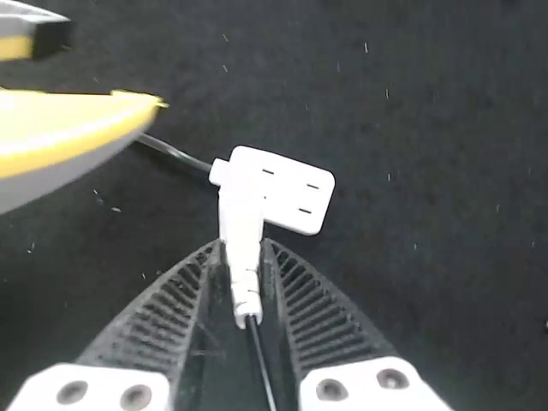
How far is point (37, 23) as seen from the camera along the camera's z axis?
0.395 feet

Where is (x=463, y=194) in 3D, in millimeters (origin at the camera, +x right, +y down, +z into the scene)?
(98, -2, 197)

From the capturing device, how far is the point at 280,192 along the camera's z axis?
0.172m

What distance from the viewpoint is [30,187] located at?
95 millimetres

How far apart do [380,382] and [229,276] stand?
2.37 inches

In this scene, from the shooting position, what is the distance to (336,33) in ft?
0.671

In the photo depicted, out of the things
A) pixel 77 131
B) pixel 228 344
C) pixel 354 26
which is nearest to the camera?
pixel 77 131

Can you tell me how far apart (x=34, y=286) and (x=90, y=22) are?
5.33 inches

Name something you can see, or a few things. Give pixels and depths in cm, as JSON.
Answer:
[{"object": "plug", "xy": [233, 206], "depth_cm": 12.7}, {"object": "socket", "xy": [290, 195], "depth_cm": 17.2}]

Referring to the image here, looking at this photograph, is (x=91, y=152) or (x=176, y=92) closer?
(x=91, y=152)

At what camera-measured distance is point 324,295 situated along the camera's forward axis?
0.100 metres

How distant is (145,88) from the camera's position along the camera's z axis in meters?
0.198

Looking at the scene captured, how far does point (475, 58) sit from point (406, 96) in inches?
1.69

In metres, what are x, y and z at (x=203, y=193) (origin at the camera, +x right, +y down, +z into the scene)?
(-0.033, -0.003, 0.194)

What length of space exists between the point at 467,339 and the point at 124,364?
6.62 inches

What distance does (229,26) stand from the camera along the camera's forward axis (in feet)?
0.667

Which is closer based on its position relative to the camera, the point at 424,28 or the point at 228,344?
the point at 228,344

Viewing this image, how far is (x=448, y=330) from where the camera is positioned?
0.188m
